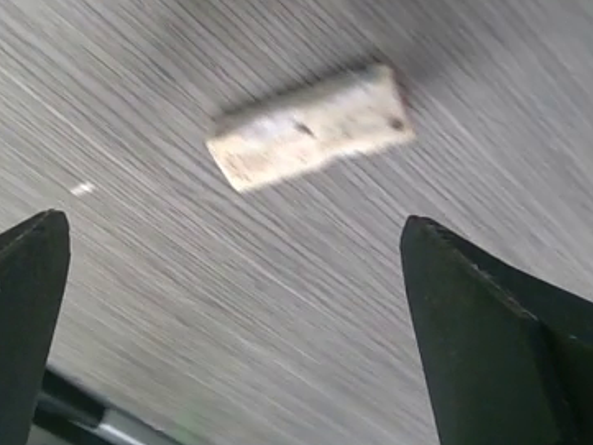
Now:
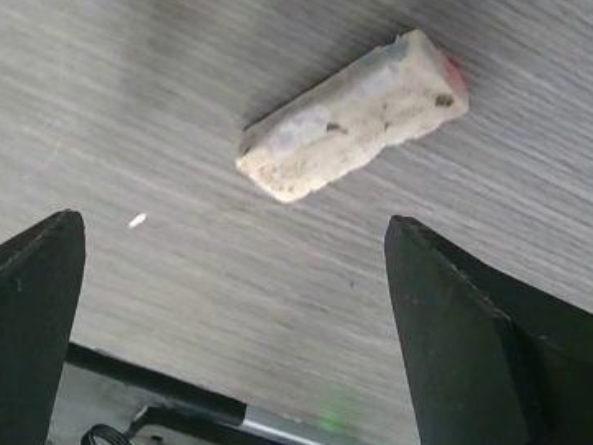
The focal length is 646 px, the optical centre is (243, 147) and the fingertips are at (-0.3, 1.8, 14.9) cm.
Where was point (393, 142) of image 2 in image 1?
[346, 152]
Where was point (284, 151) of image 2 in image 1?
[255, 142]
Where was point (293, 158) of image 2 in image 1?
[259, 150]
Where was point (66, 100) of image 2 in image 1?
[62, 57]
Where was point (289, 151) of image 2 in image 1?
[260, 143]
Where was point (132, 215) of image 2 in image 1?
[78, 183]
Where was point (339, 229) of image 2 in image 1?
[265, 230]
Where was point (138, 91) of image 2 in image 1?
[135, 64]
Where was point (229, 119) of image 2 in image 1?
[205, 106]
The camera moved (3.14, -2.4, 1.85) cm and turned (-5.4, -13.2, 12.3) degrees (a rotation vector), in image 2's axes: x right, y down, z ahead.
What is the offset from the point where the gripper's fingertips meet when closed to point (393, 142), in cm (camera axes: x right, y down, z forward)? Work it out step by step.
Same point in image 1: (346, 152)
Lens distortion: small
With the camera's turn undone = (346, 152) rotated by (5.4, 13.2, -12.3) degrees = (499, 49)
Shift in x = 499 - 393 = 106 px
Pixels from centre = 499 - 243 = 256 px
Depth = (focal length * move right - pixels from centre * move ahead) / shift = (646 * 3.14 - 256 * 1.85) / 106 = (2028.44 - 473.6) / 106 = 1554.84 / 106 = 14.7 cm
Right of the camera = (x - centre x) * depth / focal length = (393 - 243) * 14.7 / 646 = 3.4 cm
Down from the camera = (y - centre y) * depth / focal length = (142 - 147) * 14.7 / 646 = -0.1 cm
From the fingertips = (right, down, depth) - fingertips = (3.4, -0.1, 14.7) - (-0.3, 1.8, 14.9) = (3.7, -1.9, -0.2) cm
Is that point where the fingertips would close? maybe
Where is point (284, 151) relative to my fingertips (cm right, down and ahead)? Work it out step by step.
Same point in image 1: (255, 142)
Lens distortion: small
With the camera's turn undone = (255, 142) rotated by (5.4, 13.2, -12.3) degrees = (399, 61)
Shift in x = 399 - 284 = 115 px
Pixels from centre = 399 - 243 = 156 px
Depth = (focal length * move right - pixels from centre * move ahead) / shift = (646 * 3.14 - 156 * 1.85) / 115 = (2028.44 - 288.6) / 115 = 1739.84 / 115 = 15.1 cm
Right of the camera = (x - centre x) * depth / focal length = (284 - 243) * 15.1 / 646 = 1.0 cm
Down from the camera = (y - centre y) * depth / focal length = (151 - 147) * 15.1 / 646 = 0.1 cm
From the fingertips = (right, down, depth) - fingertips = (1.0, 0.1, 15.1) - (-0.3, 1.8, 14.9) = (1.3, -1.7, 0.2) cm
Is that point where the fingertips would close? maybe
